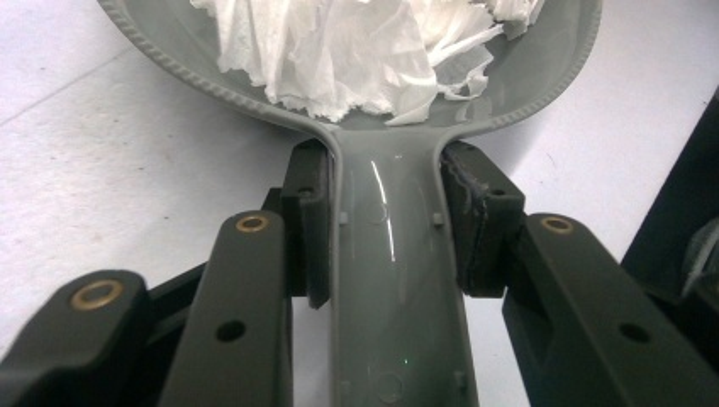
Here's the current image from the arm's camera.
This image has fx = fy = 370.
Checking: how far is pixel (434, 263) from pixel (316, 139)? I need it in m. 0.050m
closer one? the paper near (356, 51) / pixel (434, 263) pixel (434, 263)
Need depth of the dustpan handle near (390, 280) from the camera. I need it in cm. 8.3cm
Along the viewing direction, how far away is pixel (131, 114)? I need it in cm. 12.8cm
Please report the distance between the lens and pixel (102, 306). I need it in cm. 5.5cm
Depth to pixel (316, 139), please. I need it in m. 0.108m
